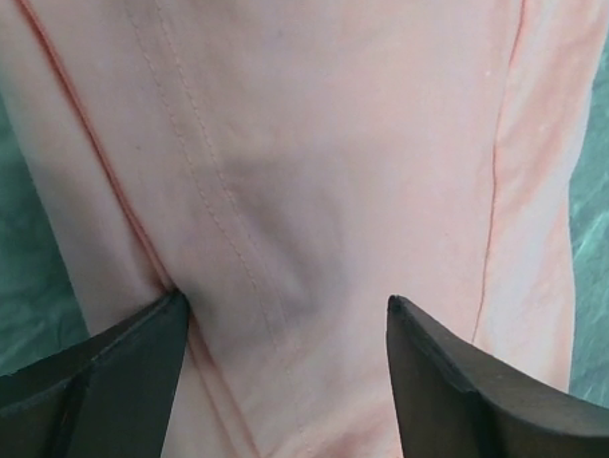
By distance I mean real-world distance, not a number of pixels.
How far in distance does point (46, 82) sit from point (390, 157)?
0.112m

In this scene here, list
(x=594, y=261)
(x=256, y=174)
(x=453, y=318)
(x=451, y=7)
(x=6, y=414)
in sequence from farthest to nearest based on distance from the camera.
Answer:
(x=594, y=261), (x=453, y=318), (x=451, y=7), (x=256, y=174), (x=6, y=414)

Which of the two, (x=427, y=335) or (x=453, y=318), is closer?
(x=427, y=335)

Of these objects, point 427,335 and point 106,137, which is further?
point 106,137

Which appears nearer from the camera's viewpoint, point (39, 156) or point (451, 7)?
point (39, 156)

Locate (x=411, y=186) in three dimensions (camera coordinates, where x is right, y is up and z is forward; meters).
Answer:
(0.040, 0.016, 0.197)

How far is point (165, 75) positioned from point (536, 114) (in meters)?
0.170

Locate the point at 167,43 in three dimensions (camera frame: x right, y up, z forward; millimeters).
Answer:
(-35, 48, 136)

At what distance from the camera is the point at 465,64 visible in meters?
0.204

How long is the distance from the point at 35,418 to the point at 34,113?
0.258ft

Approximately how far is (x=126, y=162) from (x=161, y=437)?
0.070 meters

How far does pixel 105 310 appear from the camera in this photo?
139 mm

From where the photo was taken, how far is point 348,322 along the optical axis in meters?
0.186

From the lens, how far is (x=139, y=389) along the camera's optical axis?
0.112 m

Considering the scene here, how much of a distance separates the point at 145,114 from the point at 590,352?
32.8 cm

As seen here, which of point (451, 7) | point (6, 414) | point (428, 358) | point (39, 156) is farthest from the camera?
point (451, 7)

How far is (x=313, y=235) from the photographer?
0.559ft

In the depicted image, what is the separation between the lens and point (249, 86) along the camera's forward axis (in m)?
0.150

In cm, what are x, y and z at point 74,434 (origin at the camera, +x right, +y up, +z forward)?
(-3.6, -3.2, 8.1)

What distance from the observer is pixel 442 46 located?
195 mm

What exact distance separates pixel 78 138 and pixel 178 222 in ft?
0.111

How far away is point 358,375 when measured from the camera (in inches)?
7.54

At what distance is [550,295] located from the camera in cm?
27.0
